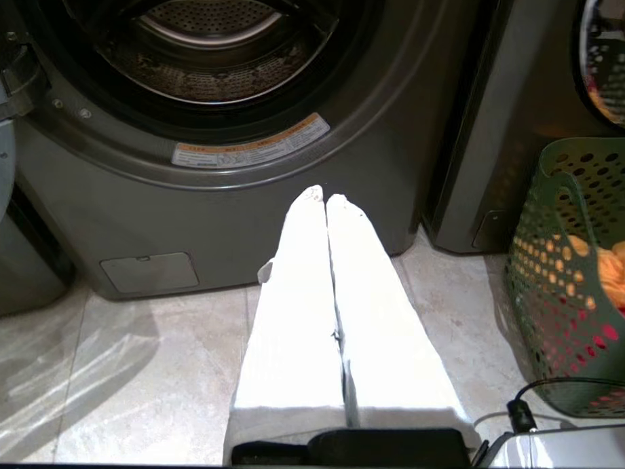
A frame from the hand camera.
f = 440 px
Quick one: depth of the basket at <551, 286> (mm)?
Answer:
671
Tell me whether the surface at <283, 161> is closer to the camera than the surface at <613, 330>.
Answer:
No.
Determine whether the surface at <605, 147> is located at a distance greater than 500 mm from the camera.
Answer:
Yes.
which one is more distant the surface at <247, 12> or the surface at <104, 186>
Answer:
surface at <247, 12>
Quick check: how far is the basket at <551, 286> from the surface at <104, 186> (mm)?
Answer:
675
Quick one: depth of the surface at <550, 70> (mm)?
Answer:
628
